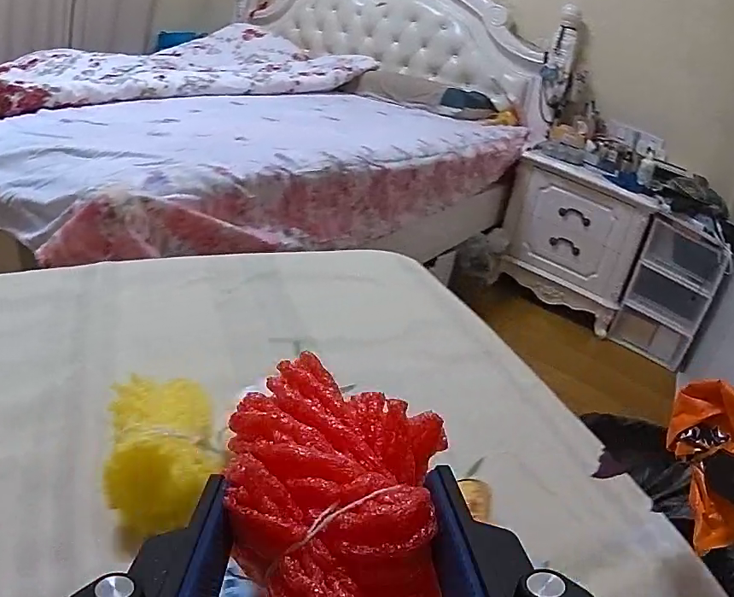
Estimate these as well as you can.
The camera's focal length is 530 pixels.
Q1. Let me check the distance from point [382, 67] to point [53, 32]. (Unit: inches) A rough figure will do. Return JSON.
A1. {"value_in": 72}

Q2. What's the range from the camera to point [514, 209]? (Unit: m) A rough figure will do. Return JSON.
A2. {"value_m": 1.91}

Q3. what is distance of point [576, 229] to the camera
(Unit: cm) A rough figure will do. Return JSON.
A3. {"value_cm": 181}

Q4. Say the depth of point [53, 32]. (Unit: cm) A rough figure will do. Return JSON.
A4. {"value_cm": 227}

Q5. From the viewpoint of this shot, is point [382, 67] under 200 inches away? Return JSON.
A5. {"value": true}

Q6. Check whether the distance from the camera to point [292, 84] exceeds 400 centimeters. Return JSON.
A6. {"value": false}

